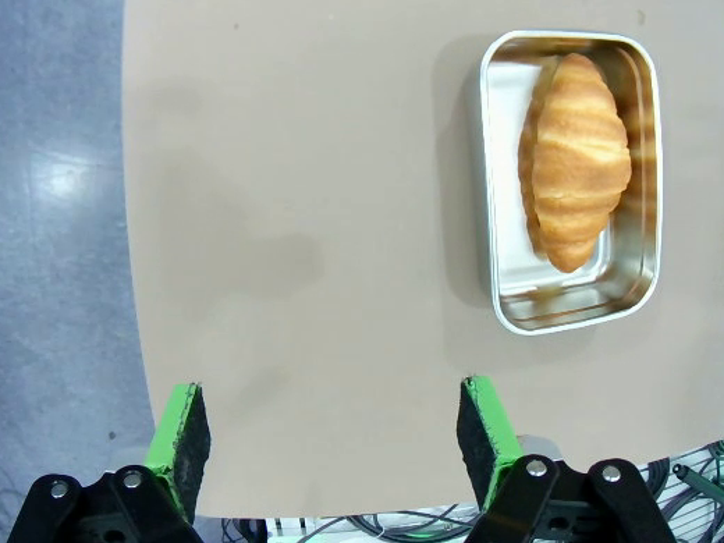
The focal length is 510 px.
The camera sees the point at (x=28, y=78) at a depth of 989 millimeters.
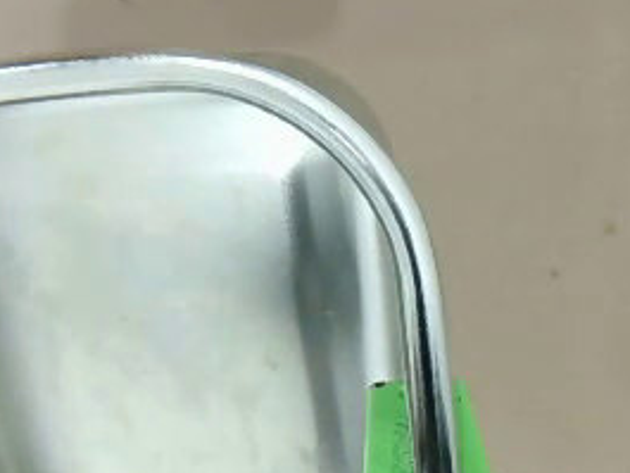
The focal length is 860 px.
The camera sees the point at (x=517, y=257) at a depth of 314 millimeters.
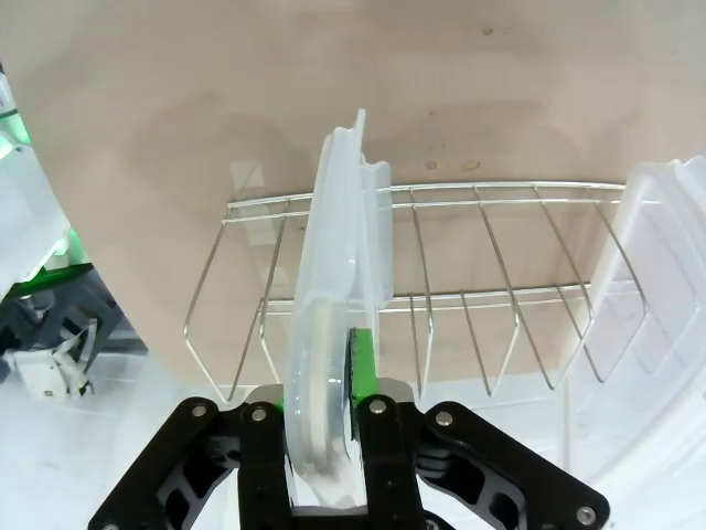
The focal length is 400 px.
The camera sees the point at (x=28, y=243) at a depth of 341 millimeters.
